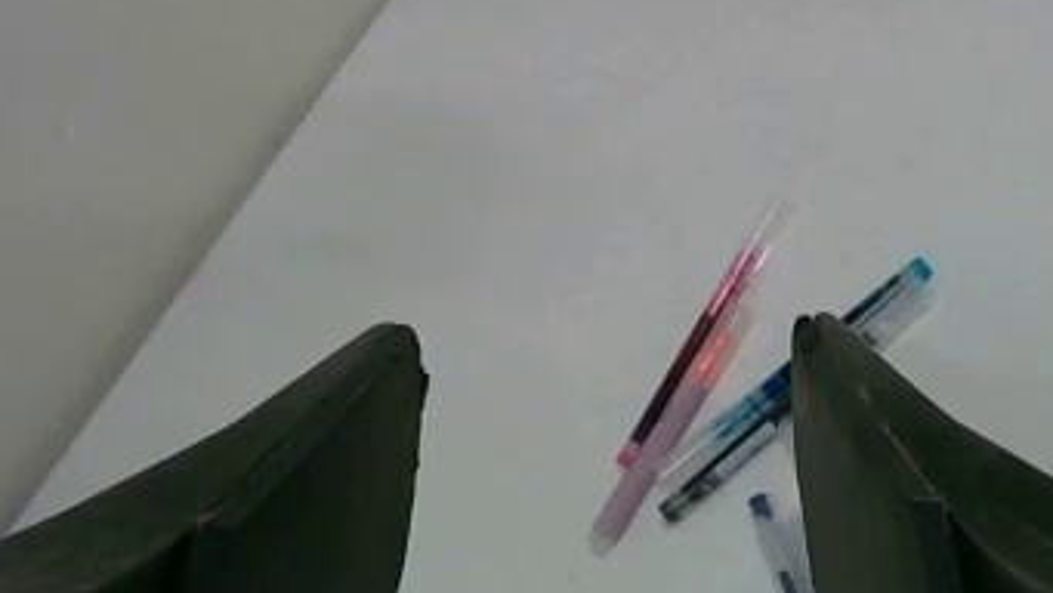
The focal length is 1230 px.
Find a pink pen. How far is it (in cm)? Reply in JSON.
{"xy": [721, 347], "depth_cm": 52.7}
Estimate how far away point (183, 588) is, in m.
0.073
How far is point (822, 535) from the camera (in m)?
0.119
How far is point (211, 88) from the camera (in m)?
0.837
